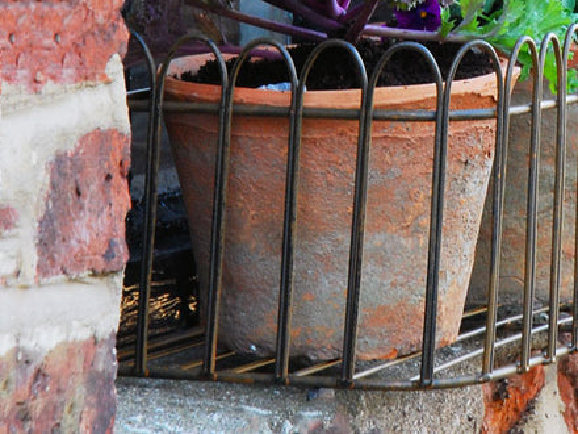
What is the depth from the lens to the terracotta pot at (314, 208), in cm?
250.3
